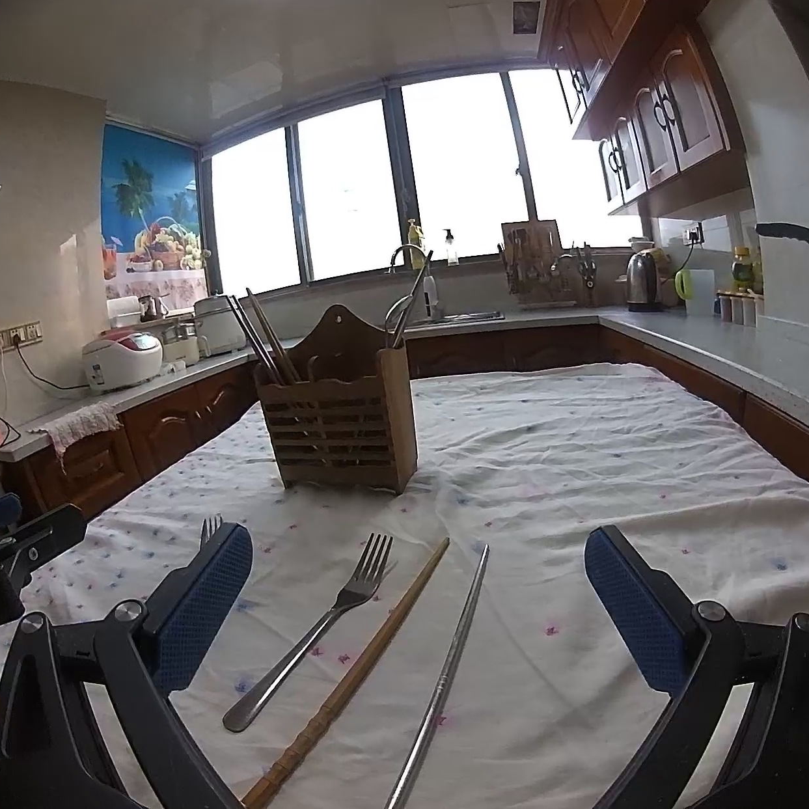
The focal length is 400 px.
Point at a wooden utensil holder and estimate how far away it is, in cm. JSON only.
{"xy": [340, 428], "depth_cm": 37.7}
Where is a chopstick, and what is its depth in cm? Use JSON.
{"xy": [358, 678], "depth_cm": 17.5}
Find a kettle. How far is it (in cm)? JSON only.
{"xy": [640, 275], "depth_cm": 125.6}
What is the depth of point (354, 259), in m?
2.123
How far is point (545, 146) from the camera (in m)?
1.737
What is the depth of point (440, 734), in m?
0.137
